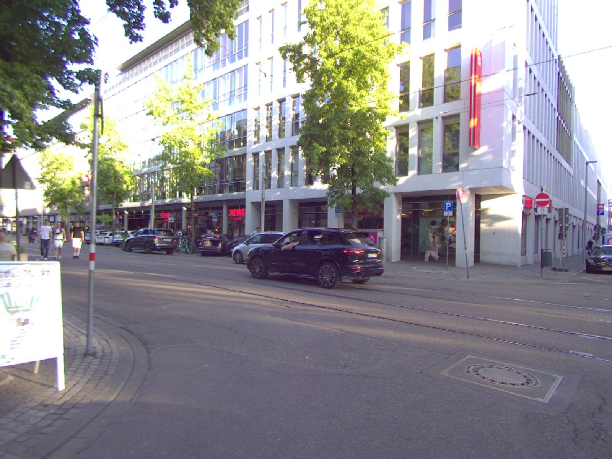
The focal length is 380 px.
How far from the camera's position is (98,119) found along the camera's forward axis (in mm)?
4611

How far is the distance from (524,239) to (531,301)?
1699 centimetres

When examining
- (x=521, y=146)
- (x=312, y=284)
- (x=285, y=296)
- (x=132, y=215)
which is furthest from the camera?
(x=132, y=215)

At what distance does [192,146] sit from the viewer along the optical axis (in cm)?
2693

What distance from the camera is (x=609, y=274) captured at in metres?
17.6

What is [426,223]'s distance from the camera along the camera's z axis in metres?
24.1

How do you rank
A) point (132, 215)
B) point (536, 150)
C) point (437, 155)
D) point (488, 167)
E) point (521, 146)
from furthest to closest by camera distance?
point (132, 215)
point (536, 150)
point (521, 146)
point (437, 155)
point (488, 167)

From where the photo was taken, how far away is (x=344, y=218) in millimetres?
28005

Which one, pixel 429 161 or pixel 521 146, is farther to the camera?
pixel 521 146

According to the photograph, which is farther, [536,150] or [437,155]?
[536,150]

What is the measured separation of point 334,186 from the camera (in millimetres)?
19659

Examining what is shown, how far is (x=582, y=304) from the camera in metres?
8.96

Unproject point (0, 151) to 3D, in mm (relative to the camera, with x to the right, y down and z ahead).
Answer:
(-5773, -1411, 6803)

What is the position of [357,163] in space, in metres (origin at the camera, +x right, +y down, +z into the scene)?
(2.42, -3.02, 18.14)

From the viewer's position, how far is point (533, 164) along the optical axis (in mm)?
25025

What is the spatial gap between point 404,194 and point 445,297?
16.5 m

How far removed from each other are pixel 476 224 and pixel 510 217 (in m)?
1.82

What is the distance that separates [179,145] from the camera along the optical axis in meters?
28.5

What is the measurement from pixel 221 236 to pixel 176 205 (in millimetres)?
17825

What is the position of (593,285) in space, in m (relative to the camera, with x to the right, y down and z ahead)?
(9.48, 1.79, 12.99)

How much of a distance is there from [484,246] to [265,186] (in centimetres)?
1550

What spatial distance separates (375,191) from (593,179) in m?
66.1
